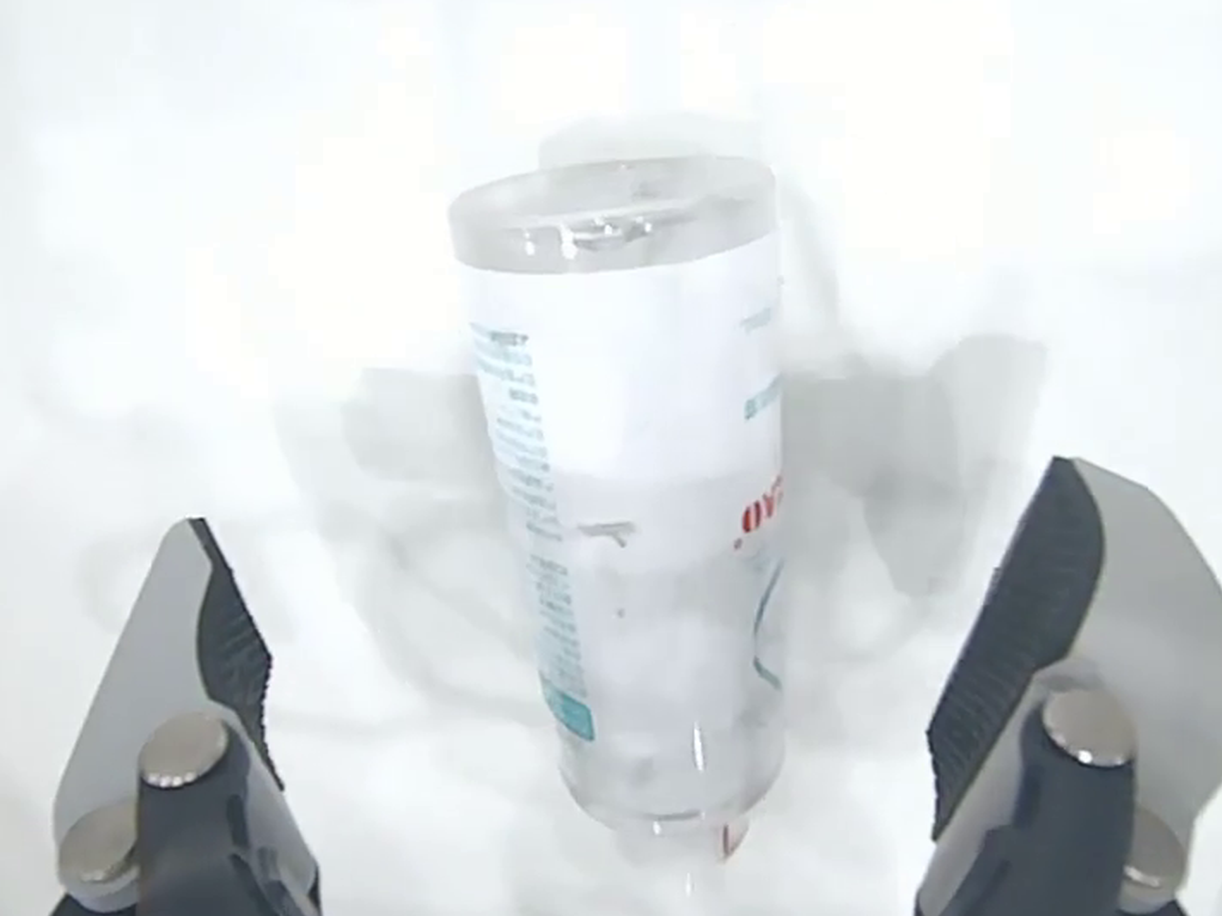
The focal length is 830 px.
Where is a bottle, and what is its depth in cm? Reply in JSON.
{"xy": [623, 291], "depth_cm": 8.1}
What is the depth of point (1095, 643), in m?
0.079
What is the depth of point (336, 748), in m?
0.183
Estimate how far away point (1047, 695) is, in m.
0.077
